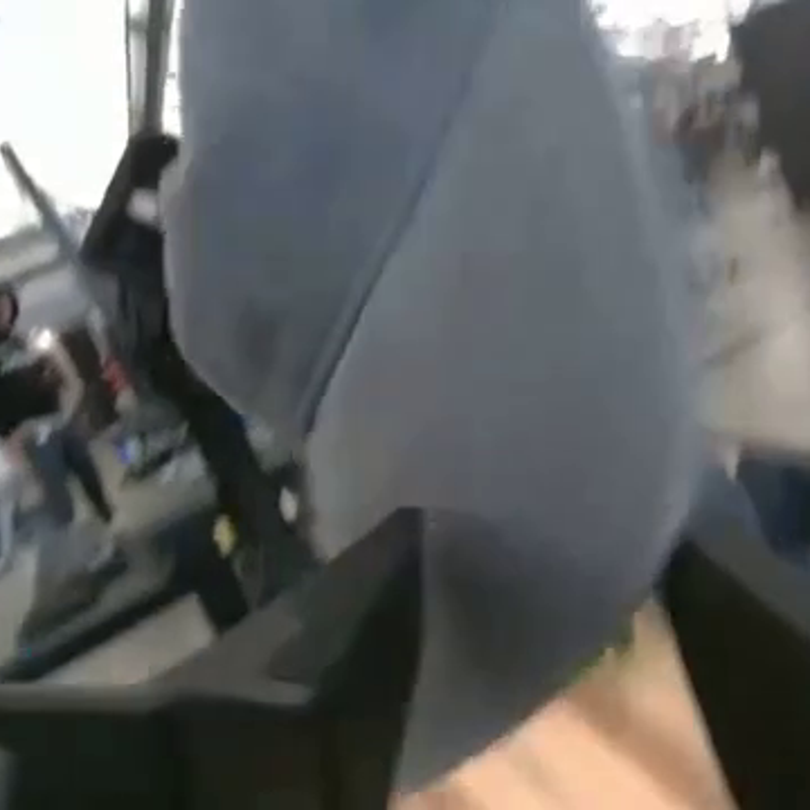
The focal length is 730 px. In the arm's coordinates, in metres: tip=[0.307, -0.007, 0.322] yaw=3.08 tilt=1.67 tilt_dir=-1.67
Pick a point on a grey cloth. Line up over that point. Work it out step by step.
Grey cloth: pixel (473, 385)
Where the gripper would land: (551, 535)
Offset right in the image ≈ -0.003 m
Offset up in the image ≈ 0.001 m
Image right, in the arm's axes = (cos(yaw), sin(yaw)) = (cos(3.08), sin(3.08)) = (-0.998, 0.062)
Image up, in the arm's axes = (-sin(yaw), cos(yaw)) = (-0.062, -0.998)
Move = offset right * image right + offset up * image up = -0.003 * (-0.998, 0.062) + 0.001 * (-0.062, -0.998) = (0.003, -0.001) m
New position = tip + move = (0.307, -0.007) + (0.003, -0.001) = (0.310, -0.008) m
Distance to move = sqrt(0.003^2 + (-0.001)^2) = 0.003 m
Lined up to begin with (within 0.02 m)? 0.003 < 0.02, so yes
